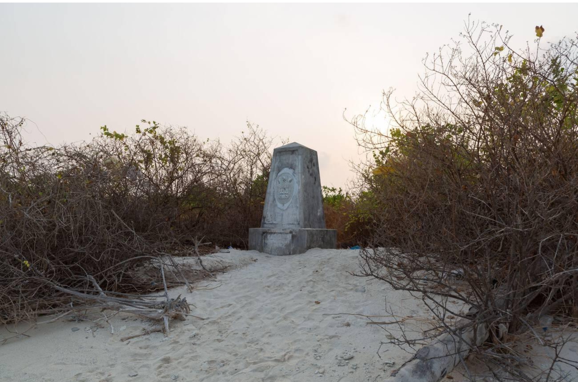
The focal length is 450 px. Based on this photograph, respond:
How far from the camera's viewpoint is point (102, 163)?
6.97 m

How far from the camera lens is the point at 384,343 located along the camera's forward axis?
423cm

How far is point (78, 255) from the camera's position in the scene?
20.1 feet

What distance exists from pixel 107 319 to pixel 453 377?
4.10 metres

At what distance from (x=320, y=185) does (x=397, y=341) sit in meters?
6.26

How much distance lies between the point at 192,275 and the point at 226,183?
4145 millimetres

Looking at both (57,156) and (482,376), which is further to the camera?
(57,156)

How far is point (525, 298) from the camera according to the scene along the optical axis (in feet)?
11.9

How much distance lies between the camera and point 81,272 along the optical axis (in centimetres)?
626

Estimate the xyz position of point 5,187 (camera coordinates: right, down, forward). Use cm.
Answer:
(-375, -4, 592)

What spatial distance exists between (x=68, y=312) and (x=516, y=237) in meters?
5.12

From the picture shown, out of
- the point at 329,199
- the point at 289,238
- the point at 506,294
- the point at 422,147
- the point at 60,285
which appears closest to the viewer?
the point at 506,294

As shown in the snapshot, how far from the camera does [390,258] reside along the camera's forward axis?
195 inches

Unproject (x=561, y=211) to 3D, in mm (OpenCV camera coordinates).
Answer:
(2140, 162, 3516)

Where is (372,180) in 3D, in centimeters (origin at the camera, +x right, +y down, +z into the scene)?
(135, -17, 725)

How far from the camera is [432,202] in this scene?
509cm

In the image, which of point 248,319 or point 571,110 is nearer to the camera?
point 571,110

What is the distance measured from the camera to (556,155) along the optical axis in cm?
365

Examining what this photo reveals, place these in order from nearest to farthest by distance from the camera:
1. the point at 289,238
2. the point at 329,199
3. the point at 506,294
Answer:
the point at 506,294, the point at 289,238, the point at 329,199

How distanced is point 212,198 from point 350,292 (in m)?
5.77

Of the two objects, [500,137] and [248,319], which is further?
[248,319]

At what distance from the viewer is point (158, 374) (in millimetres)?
4262

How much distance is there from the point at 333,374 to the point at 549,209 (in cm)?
235
